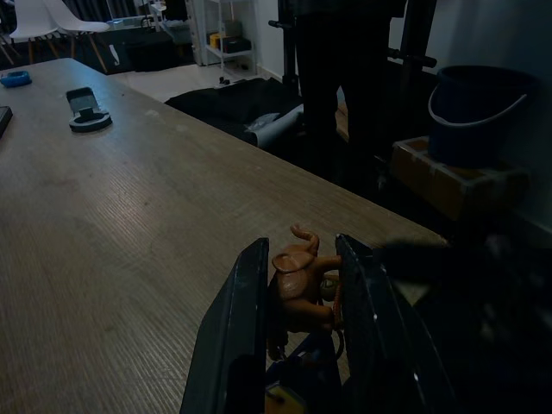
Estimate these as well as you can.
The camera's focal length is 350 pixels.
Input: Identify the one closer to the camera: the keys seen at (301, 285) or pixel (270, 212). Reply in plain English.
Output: The keys seen at (301, 285) are nearer.
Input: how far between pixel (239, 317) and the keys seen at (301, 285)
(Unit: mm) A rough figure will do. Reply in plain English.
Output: ~32mm
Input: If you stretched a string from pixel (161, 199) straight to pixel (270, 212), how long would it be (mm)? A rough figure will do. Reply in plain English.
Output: Roughly 129mm in a straight line.
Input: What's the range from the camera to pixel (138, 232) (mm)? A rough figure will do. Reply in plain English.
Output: Looks like 352mm.
